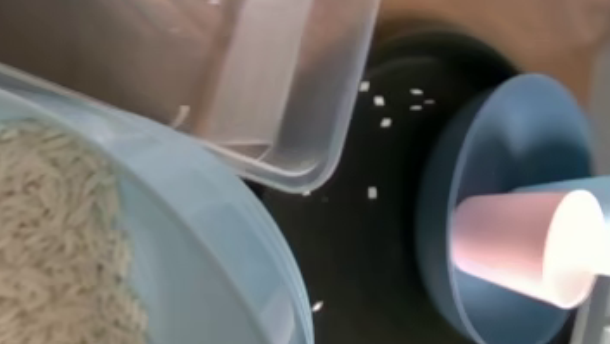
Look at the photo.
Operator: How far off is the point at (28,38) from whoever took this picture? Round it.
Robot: 9in or so.
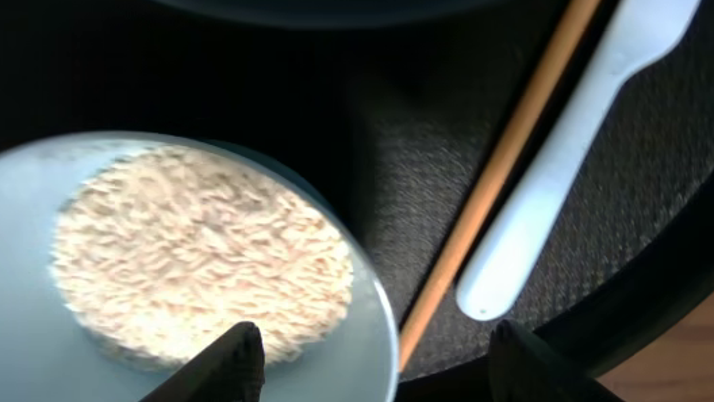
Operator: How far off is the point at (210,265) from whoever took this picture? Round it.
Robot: 5in or so.
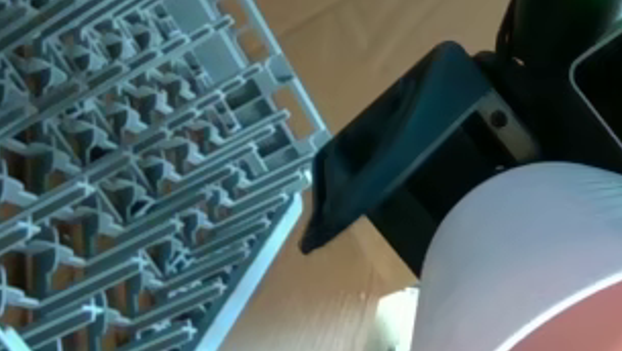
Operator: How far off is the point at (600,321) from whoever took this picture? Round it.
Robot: 5in or so.
